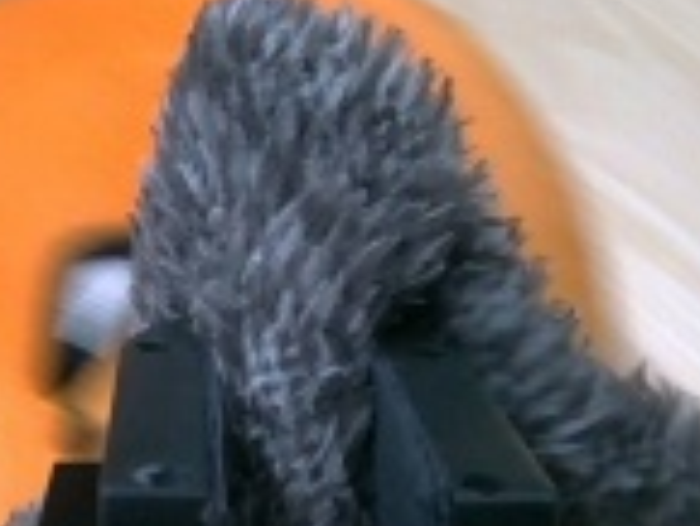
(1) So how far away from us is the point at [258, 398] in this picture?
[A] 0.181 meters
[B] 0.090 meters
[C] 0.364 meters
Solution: B
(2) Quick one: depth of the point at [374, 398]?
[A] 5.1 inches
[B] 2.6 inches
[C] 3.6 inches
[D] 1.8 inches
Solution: C
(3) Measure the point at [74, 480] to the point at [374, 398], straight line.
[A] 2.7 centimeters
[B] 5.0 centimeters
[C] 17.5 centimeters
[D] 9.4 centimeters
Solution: A
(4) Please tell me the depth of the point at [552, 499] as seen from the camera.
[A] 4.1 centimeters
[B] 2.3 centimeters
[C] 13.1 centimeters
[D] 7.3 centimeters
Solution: D
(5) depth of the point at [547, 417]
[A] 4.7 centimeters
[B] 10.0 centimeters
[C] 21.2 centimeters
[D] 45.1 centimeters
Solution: B
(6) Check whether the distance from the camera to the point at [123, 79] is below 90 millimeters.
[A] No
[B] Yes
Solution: A
